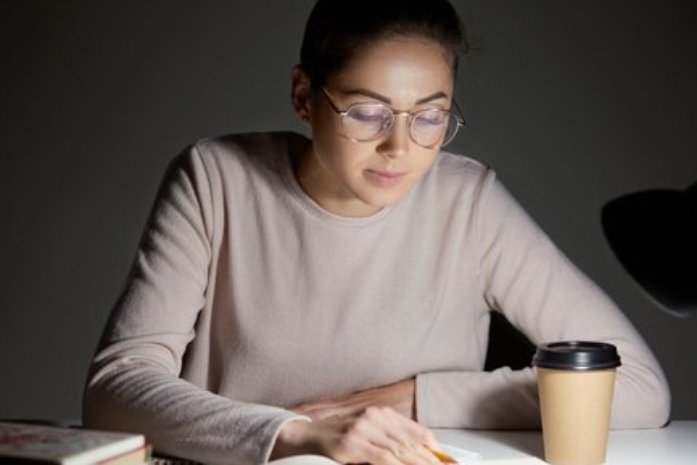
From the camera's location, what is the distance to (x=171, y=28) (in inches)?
136

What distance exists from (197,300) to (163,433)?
0.40 m

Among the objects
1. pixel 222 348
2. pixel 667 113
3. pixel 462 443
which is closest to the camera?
pixel 462 443

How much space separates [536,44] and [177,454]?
2.01 m

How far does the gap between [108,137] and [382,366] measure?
1512mm

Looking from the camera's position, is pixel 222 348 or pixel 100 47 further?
pixel 100 47

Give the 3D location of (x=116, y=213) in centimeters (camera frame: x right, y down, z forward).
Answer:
(-60, -5, 350)

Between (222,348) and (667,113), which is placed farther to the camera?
(667,113)

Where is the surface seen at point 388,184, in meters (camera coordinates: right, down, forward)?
(0.06, -0.07, 2.05)

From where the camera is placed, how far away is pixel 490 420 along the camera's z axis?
6.53ft

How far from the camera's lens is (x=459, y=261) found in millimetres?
2280

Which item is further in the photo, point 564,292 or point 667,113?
point 667,113

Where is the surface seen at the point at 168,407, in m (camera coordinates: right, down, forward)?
(-0.24, 0.23, 1.79)

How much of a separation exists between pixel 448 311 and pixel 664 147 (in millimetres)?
1393

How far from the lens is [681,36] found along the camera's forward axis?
345 centimetres

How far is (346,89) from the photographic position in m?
2.02

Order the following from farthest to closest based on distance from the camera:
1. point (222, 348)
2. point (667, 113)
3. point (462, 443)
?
point (667, 113) > point (222, 348) > point (462, 443)

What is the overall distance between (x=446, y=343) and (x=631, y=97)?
1.42 meters

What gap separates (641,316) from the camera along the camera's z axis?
3.53 metres

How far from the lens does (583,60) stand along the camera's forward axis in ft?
11.3

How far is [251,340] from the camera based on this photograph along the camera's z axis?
7.26 ft

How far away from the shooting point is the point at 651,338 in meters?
3.52

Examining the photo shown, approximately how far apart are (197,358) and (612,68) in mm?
1654
